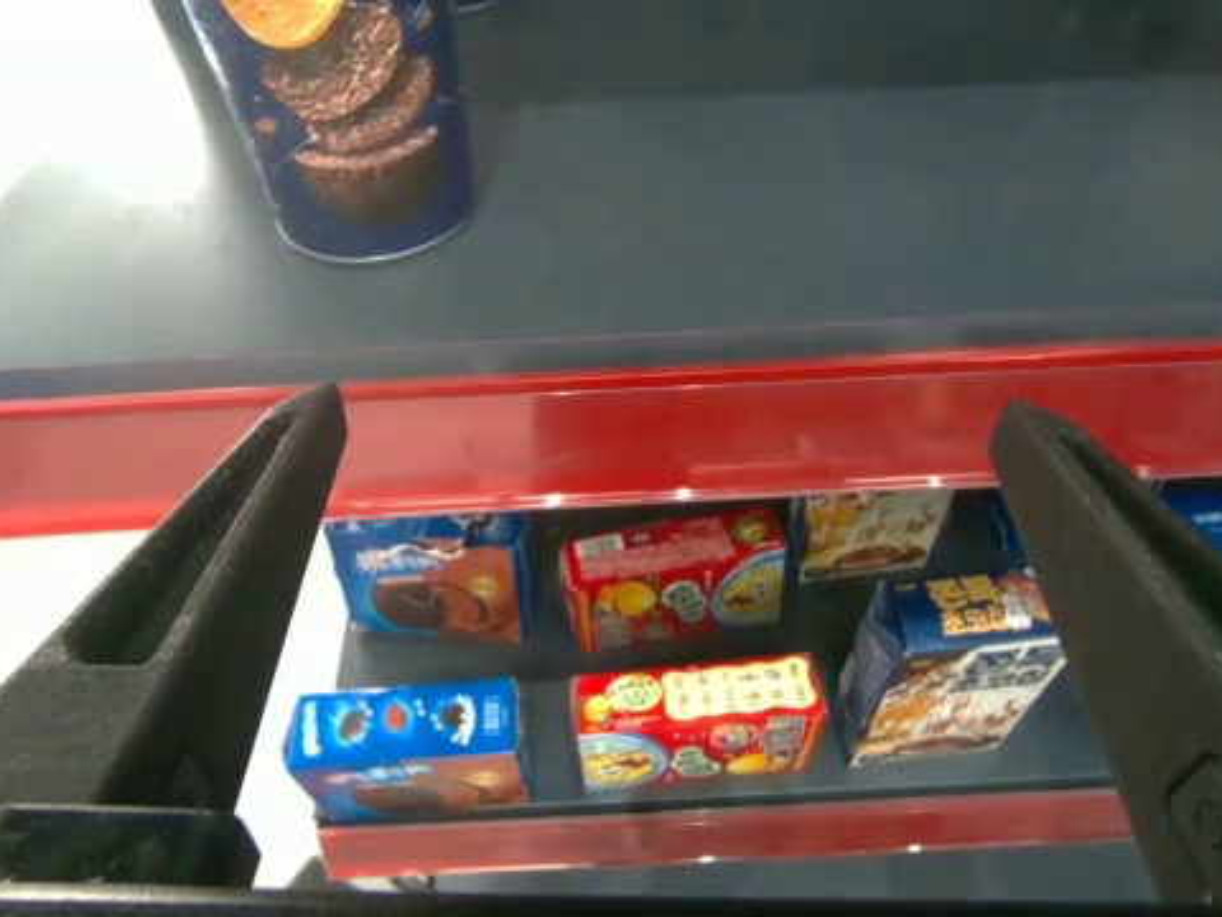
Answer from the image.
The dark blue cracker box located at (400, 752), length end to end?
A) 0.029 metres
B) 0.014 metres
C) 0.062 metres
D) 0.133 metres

D

